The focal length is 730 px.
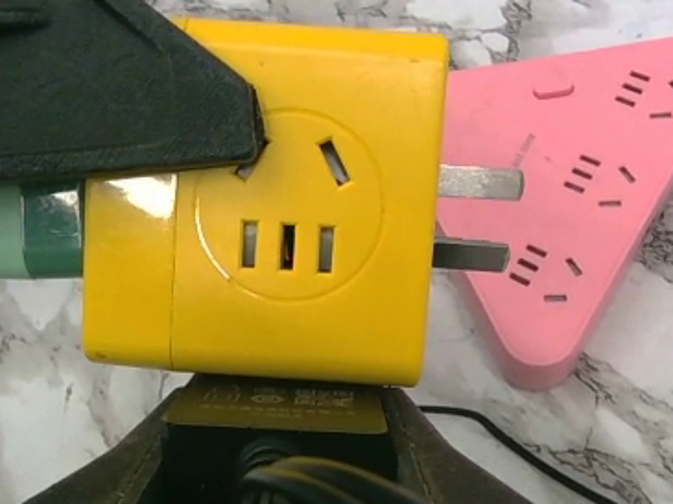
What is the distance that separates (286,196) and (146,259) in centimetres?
2.5

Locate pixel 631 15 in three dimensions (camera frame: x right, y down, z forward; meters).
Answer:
(0.137, -0.109, 0.346)

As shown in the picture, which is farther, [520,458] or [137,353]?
[520,458]

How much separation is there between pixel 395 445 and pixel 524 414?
0.179 m

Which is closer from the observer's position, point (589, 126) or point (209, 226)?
point (209, 226)

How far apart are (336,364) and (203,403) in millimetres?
22

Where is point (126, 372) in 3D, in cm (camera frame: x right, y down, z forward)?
(-10.3, 5.9, 34.8)

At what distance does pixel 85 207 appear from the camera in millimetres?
118

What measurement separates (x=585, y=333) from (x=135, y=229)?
182 mm

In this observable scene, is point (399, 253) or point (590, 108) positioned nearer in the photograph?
point (399, 253)

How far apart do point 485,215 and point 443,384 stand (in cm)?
6.9

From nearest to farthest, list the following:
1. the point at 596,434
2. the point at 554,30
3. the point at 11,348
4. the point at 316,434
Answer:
the point at 316,434, the point at 596,434, the point at 554,30, the point at 11,348

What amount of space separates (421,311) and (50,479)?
0.915 ft

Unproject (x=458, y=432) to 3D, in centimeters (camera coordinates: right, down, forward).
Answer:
(4.7, 7.0, 27.5)

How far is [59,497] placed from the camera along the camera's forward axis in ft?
0.287

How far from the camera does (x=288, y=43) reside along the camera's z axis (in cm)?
11.7

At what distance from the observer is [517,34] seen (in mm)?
365

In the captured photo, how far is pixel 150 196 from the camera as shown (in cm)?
11.7

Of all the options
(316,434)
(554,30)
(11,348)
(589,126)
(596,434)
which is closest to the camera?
(316,434)

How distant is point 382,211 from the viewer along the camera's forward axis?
11.7 centimetres

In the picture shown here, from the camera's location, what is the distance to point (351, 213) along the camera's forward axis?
4.60 inches

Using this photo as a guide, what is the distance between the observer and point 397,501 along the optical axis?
0.073m

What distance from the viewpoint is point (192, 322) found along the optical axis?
11.7 cm
